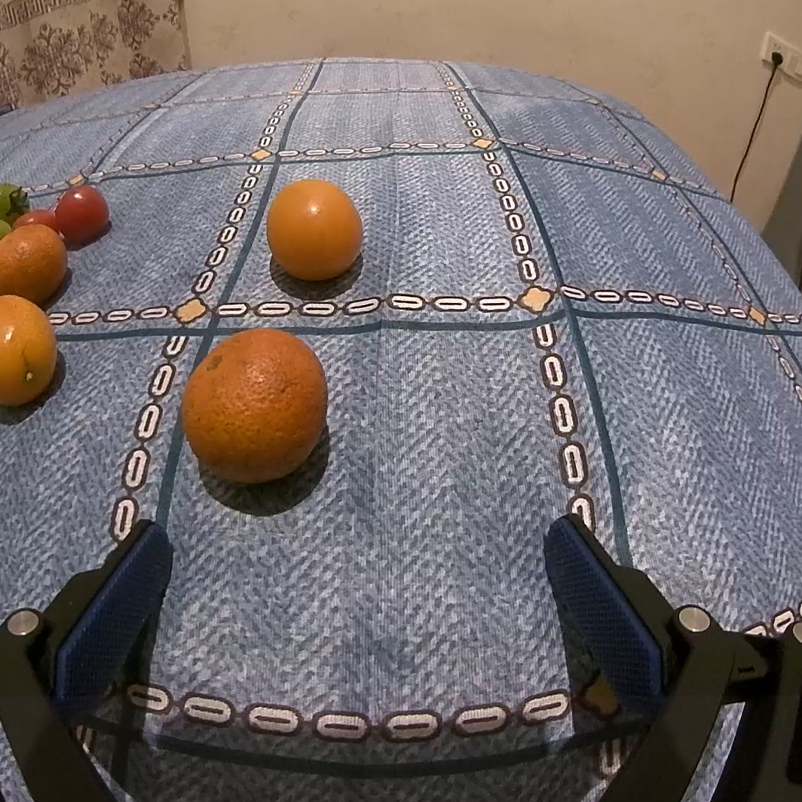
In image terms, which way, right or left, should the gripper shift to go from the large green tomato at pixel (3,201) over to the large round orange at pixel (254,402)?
Right
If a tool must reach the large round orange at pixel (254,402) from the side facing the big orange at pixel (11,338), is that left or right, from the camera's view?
Left
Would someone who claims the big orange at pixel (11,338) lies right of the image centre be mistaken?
Yes
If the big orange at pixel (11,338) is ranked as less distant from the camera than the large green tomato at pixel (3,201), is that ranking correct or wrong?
Correct
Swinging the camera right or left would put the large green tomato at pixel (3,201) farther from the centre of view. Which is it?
Right
